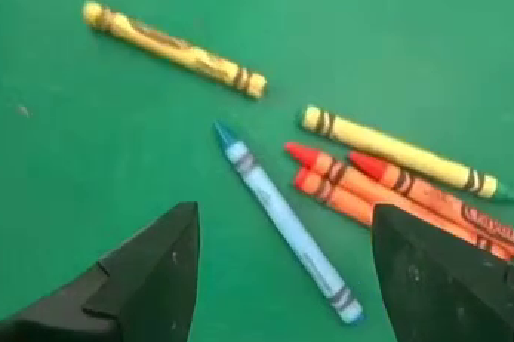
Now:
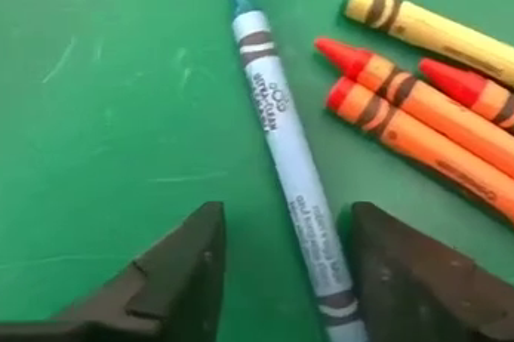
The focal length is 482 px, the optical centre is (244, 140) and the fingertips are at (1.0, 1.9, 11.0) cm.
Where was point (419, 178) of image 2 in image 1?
[354, 228]
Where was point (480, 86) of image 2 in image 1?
[384, 167]
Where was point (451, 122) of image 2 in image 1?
[368, 191]
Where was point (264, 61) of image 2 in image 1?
[253, 174]
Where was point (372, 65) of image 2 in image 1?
[320, 159]
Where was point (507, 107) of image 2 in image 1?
[400, 179]
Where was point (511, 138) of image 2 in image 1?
[403, 198]
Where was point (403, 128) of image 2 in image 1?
[341, 197]
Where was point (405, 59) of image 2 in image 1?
[339, 153]
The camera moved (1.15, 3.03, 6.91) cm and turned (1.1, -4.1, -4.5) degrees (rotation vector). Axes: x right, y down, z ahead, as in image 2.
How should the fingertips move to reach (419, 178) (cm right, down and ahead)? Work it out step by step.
In image 1: (354, 228)
Lens distortion: small
Without the rotation = (354, 228) rotated by (-1.1, 4.1, 4.5) degrees = (384, 249)
Disparity in y = 249 - 178 = 71 px
Pixels from centre = 249 - 140 = 109 px
Depth = (focal length * move down - pixels from centre * move ahead) / disparity = (482 * 3.03 - 109 * 6.91) / 71 = (1460.46 - 753.19) / 71 = 707.27 / 71 = 10.0 cm
Right of the camera = (x - centre x) * depth / focal length = (419 - 244) * 10.0 / 482 = 3.6 cm
Down from the camera = (y - centre y) * depth / focal length = (178 - 140) * 10.0 / 482 = 0.8 cm
Offset = (right, down, depth) - fingertips = (3.6, 0.8, 10.0) - (1.0, 1.9, 11.0) = (2.6, -1.1, -1.0) cm
Between the fingers? maybe
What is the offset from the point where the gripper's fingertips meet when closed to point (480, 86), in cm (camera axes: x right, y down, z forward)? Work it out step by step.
In image 1: (384, 167)
Lens distortion: small
Without the rotation = (384, 167) rotated by (-1.1, 4.1, 4.5) degrees = (419, 190)
Disparity in y = 190 - 86 = 104 px
Pixels from centre = 190 - 140 = 50 px
Depth = (focal length * move down - pixels from centre * move ahead) / disparity = (482 * 3.03 - 50 * 6.91) / 104 = (1460.46 - 345.5) / 104 = 1114.96 / 104 = 10.7 cm
Right of the camera = (x - centre x) * depth / focal length = (480 - 244) * 10.7 / 482 = 5.2 cm
Down from the camera = (y - centre y) * depth / focal length = (86 - 140) * 10.7 / 482 = -1.2 cm
Offset = (right, down, depth) - fingertips = (5.2, -1.2, 10.7) - (1.0, 1.9, 11.0) = (4.2, -3.1, -0.3) cm
Between the fingers? no
